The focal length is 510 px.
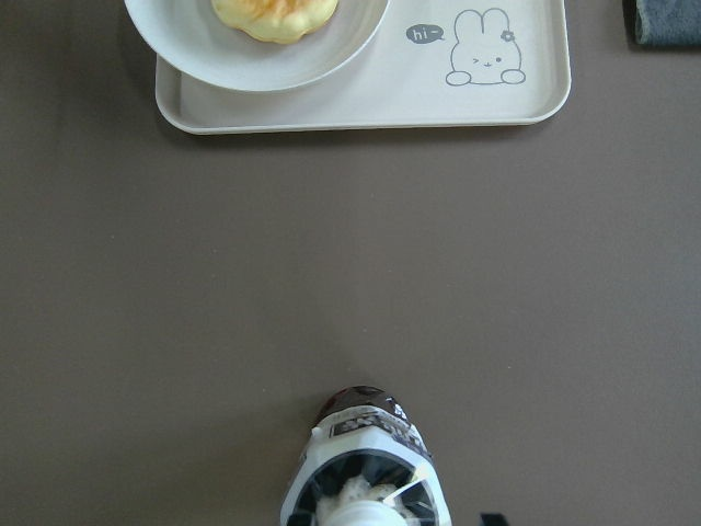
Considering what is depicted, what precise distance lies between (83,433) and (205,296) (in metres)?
0.126

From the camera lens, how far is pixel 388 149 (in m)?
0.379

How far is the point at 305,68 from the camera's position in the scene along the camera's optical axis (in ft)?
1.253

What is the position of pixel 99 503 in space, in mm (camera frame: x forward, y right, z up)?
(348, -174, -167)

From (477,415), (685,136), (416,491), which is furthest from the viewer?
(685,136)

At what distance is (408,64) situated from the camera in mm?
387

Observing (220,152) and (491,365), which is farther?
(220,152)

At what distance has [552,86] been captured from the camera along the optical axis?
1.249 ft

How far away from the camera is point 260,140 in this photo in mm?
383

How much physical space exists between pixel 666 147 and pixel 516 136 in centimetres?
11.0

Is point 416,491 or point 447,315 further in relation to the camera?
point 447,315

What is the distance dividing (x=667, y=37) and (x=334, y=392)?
359 millimetres

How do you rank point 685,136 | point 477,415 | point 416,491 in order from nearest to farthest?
point 416,491 < point 477,415 < point 685,136

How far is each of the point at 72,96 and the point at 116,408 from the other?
23.9cm

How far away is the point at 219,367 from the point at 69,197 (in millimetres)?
172

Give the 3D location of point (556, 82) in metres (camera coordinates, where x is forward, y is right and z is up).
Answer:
(0.381, 0.154, 0.134)

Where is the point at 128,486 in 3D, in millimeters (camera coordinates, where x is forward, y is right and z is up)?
(349, -154, -155)

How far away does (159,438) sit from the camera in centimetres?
35.3

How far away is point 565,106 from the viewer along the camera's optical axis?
0.380m

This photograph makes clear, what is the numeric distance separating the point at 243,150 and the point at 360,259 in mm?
121

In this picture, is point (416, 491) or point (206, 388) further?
point (206, 388)

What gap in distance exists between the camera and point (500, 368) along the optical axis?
0.354m

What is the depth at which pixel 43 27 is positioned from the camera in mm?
402
